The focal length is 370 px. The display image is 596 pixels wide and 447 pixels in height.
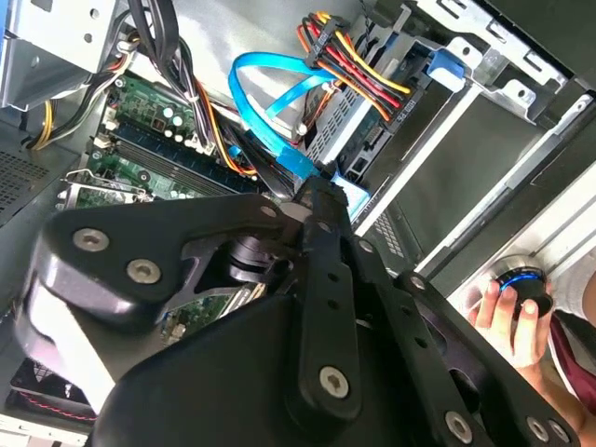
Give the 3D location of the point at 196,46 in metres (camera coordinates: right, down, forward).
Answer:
(-0.082, -0.144, 0.300)

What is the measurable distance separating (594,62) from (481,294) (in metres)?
0.347

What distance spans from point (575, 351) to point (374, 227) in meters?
0.871

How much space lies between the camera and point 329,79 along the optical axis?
0.784 feet

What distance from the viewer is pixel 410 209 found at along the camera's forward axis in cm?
29.2

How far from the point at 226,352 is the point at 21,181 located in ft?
0.971

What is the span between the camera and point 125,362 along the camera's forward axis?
0.209ft

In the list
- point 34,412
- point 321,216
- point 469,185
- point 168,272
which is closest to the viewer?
point 168,272

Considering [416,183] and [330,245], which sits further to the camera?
[416,183]

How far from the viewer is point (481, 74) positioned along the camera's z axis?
16.8 centimetres

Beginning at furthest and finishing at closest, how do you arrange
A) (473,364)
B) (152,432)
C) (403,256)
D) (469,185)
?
(403,256), (469,185), (473,364), (152,432)

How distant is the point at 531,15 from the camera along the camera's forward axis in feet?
0.456

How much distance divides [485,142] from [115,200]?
320 mm

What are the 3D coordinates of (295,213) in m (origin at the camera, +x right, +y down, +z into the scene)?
(0.000, -0.003, 0.126)

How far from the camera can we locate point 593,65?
0.491 ft

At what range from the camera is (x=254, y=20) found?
11.42 inches

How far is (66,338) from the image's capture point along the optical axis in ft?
0.221

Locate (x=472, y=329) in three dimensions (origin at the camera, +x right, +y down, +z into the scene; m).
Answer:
(0.050, 0.031, 0.105)

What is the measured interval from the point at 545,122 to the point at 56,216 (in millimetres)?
192

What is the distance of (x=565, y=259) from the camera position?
43.8 centimetres

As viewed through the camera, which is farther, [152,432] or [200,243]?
[200,243]

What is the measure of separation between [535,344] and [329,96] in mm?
376
